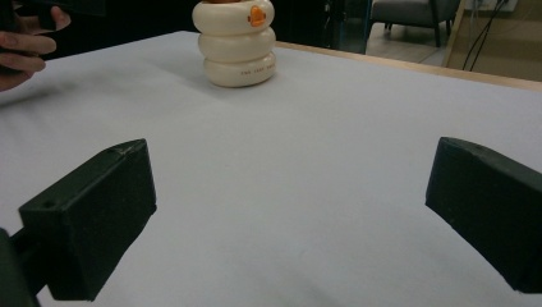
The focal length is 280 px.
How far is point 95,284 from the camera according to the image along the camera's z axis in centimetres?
6.3

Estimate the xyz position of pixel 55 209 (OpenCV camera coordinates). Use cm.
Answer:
(-4.2, 1.1, 5.4)

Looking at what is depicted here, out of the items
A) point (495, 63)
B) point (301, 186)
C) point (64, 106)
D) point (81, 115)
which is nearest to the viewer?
point (301, 186)

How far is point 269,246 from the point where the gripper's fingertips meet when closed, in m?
0.073

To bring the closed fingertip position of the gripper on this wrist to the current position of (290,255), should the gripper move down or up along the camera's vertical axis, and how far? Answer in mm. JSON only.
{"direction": "down", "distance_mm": 52}

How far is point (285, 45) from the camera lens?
1.948 feet

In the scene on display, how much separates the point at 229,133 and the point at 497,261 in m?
0.234

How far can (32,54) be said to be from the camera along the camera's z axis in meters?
0.348

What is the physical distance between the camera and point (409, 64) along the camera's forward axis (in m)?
0.430

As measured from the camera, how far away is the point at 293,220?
0.591 feet

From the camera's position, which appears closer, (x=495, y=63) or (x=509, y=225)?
(x=509, y=225)

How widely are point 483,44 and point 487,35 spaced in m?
0.036

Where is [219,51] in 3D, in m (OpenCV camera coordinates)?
(-0.064, -0.127, 0.347)

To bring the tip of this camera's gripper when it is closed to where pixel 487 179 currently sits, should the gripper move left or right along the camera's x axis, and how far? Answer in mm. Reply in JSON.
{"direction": "right", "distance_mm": 47}

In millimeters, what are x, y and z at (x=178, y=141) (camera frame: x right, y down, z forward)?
(-90, -12, 271)

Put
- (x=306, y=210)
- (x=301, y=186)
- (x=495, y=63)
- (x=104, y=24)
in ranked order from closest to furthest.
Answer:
(x=306, y=210) < (x=301, y=186) < (x=104, y=24) < (x=495, y=63)

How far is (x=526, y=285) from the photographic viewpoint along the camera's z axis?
0.211 ft

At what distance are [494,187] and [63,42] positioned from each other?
0.852 metres

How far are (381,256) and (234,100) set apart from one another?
0.249 metres

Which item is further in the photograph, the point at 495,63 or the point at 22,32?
the point at 495,63

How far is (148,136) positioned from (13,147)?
0.445 ft

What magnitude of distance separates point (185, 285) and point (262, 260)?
1.70 inches

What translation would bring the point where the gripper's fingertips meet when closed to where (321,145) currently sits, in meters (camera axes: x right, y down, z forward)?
(0.037, -0.014, 0.138)

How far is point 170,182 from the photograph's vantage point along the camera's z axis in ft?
0.723

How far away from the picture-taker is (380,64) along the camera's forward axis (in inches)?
16.73

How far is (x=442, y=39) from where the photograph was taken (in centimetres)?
305.1

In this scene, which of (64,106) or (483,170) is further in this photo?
(64,106)
